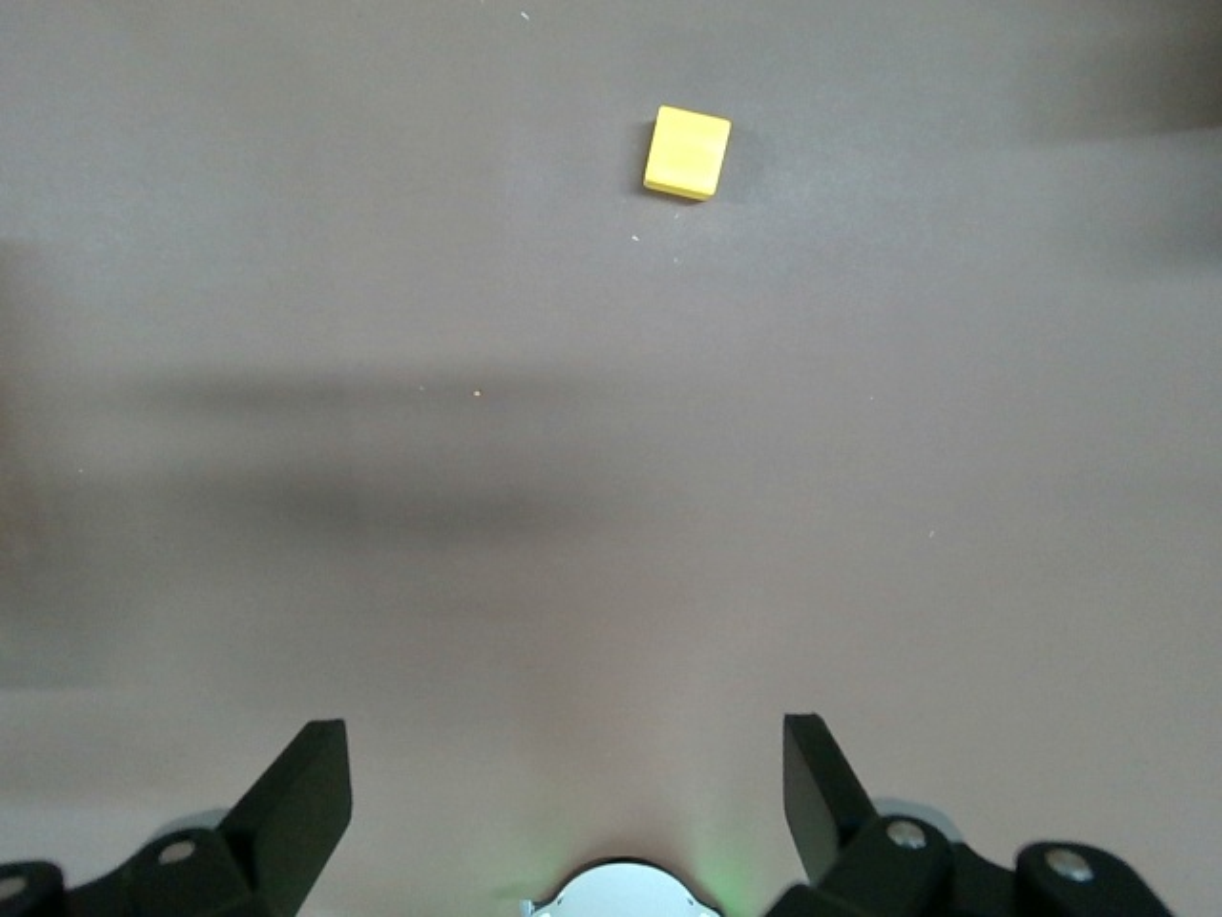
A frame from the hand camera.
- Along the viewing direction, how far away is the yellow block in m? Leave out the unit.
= 0.508
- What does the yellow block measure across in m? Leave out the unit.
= 0.053
